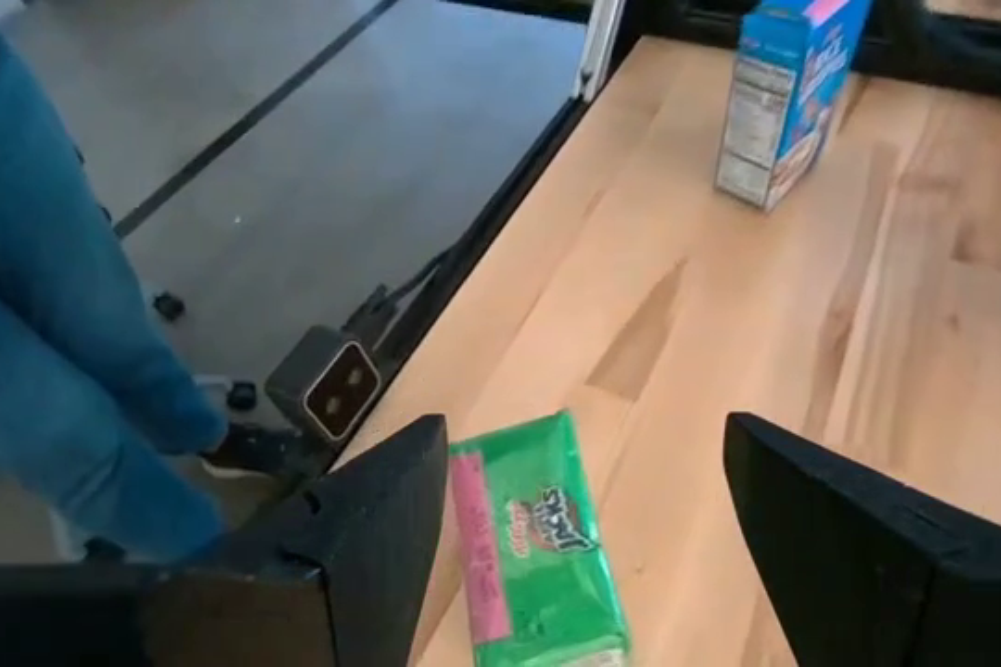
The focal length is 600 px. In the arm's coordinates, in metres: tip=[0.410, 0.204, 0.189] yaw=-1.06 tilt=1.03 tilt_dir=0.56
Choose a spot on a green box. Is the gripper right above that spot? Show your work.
Green box: at (534, 538)
Spot straight below the gripper: (598, 564)
Error right in the image ≈ -0.018 m
Error up in the image ≈ 0.008 m
Image right, in the arm's axes = (cos(yaw), sin(yaw)) = (cos(-1.06), sin(-1.06)) = (0.489, -0.872)
Image up, in the arm's axes = (-sin(yaw), cos(yaw)) = (0.872, 0.489)
Move = error right × image right + error up × image up = -0.018 × (0.489, -0.872) + 0.008 × (0.872, 0.489) = (-0.002, 0.020) m
Target = tip + move = (0.410, 0.204) + (-0.002, 0.020) = (0.408, 0.224) m
Distance to move = √((-0.002)² + 0.020²) = 0.02010 m
Lined up (within 0.02 m)? 0.02010 ≥ 0.02, so no
